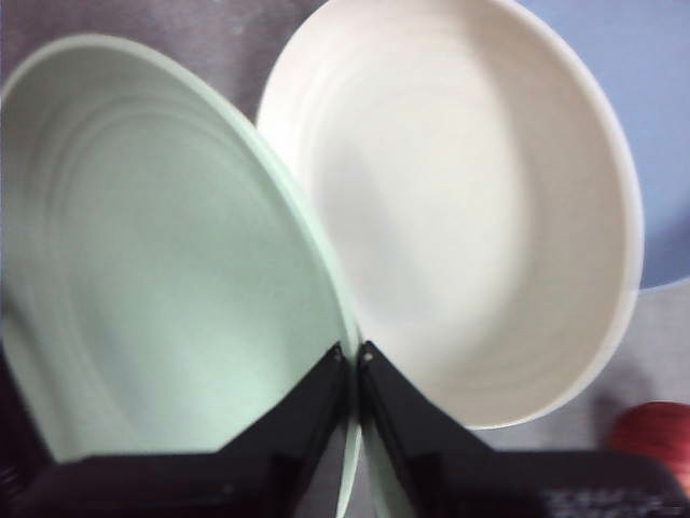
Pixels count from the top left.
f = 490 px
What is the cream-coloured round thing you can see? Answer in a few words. A shallow bowl or plate
Which is the more distant of the surface at (x=390, y=341) and the surface at (x=87, y=270)? I'd go with the surface at (x=390, y=341).
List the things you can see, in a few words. Green dish, cream bowl, blue item, red object, black gripper
Say the depth of the thin green plate near (x=141, y=271). Roughly is fine. About 19 cm.
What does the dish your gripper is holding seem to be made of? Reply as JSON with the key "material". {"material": "plastic"}
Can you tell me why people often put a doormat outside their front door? It lets people wipe dirt and water off their shoes before they come inside.
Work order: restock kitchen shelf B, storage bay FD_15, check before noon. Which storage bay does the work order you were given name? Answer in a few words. Storage bay FD_15
Could you tell me how far apart the thin green plate near (x=141, y=271) and the surface at (x=72, y=142) really are? Roughly is fine. I get 5 cm.
17 cm — is the surface at (x=487, y=424) closer than that to the camera? no
